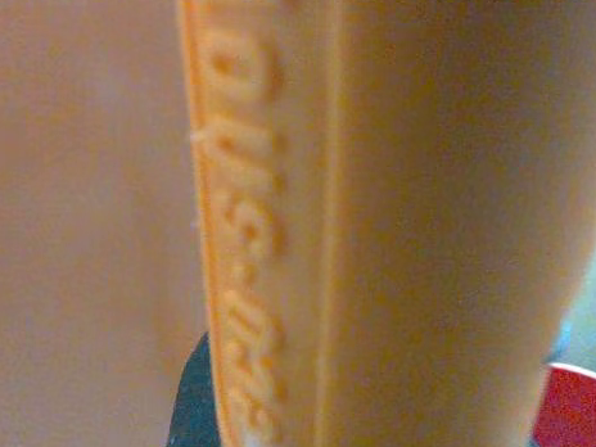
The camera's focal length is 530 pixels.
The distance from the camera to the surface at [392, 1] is 5 cm.
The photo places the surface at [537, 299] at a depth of 6 cm.
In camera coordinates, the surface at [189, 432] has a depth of 8 cm.
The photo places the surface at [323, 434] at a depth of 7 cm.
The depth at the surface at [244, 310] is 7 cm.
